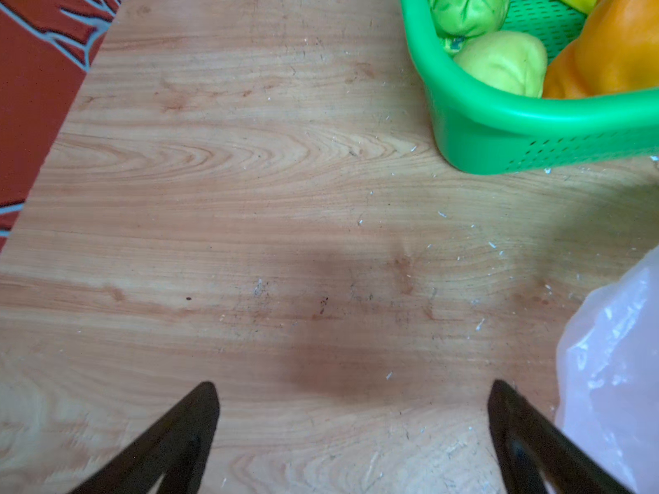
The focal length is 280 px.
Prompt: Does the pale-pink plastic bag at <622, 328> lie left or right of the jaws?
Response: right

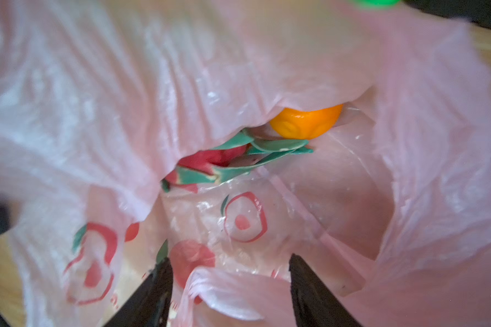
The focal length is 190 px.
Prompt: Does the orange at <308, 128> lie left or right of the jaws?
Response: right

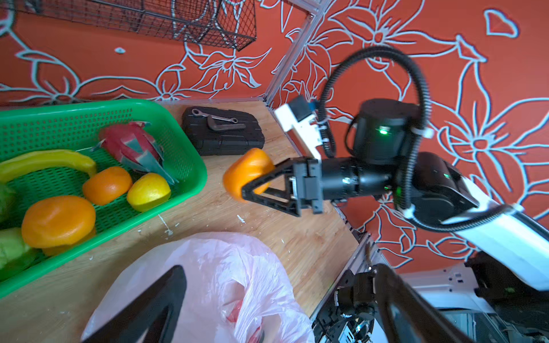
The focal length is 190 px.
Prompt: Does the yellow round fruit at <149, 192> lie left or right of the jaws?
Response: left

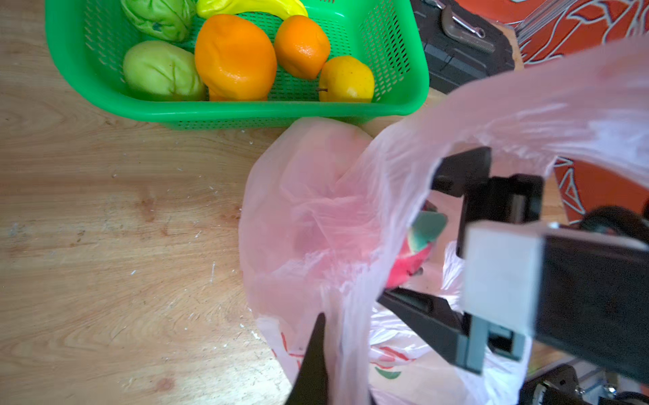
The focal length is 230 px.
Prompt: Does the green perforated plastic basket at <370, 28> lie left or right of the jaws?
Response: right

